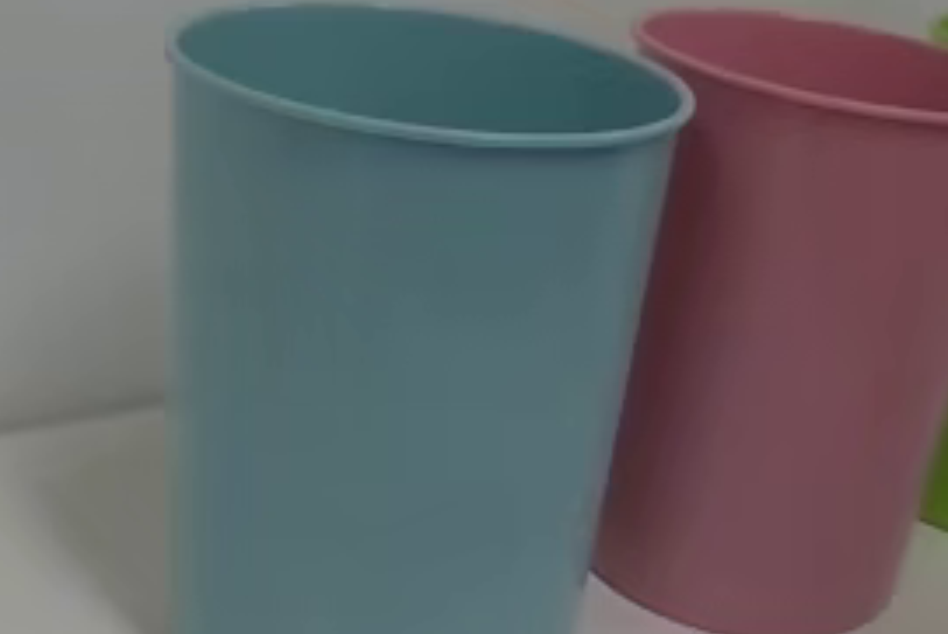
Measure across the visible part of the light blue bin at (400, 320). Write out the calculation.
Actual span ≈ 13.3 cm
Opposite edges: (176, 387), (620, 387)
Span in the image = 620 - 176 = 444 px
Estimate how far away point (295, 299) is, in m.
0.370
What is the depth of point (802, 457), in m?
0.507
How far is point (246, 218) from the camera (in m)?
0.369
